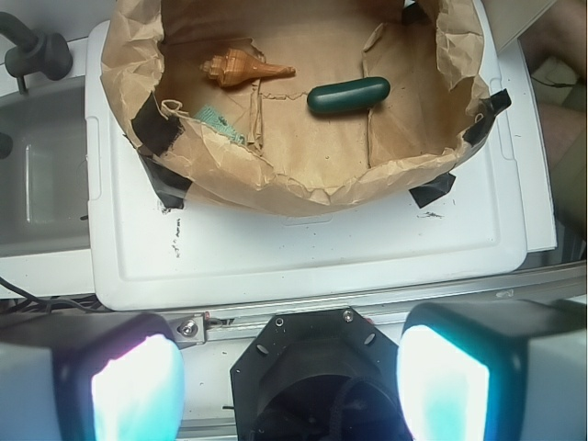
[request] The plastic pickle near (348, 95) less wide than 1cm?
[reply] no
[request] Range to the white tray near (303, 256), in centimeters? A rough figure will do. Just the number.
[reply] 28
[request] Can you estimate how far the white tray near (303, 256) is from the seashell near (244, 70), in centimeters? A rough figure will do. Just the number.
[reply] 18
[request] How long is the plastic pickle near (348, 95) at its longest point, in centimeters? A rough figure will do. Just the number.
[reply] 7
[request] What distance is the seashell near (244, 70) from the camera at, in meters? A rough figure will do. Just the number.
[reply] 0.27
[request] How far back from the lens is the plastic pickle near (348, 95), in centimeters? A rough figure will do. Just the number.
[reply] 27
